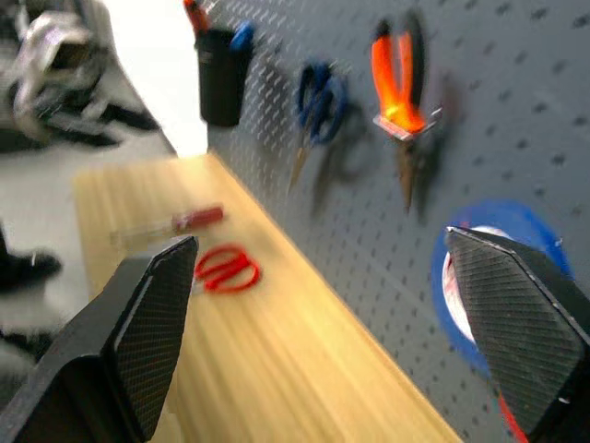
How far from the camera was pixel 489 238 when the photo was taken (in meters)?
0.086

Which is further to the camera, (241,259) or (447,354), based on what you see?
(241,259)

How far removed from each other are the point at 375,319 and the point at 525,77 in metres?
0.292

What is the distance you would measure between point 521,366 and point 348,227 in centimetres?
35.8

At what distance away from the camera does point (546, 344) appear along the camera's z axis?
0.217ft

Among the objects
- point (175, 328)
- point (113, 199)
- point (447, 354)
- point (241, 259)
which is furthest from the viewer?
point (113, 199)

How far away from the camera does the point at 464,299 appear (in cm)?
9.8

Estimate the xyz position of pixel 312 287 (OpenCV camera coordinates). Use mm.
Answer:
(27, 92, 502)

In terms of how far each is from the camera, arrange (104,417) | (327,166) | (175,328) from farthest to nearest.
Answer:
(327,166) > (175,328) > (104,417)

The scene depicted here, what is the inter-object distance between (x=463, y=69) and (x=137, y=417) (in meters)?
0.285

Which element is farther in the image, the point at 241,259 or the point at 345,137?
the point at 241,259

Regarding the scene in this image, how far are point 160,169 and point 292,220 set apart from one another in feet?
1.115

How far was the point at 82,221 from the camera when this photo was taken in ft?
1.896

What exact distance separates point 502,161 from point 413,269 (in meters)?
0.137

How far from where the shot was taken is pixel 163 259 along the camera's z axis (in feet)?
0.255

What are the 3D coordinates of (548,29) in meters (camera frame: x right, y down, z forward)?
(0.150, -0.112, 0.212)

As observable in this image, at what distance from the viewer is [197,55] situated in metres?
0.438

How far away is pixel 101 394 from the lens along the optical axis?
2.33 inches

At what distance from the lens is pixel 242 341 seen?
423mm

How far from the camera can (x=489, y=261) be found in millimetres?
84

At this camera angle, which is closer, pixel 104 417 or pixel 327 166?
pixel 104 417

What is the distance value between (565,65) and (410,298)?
23.4 cm

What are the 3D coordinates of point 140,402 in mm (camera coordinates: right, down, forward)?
(-28, 33, 66)
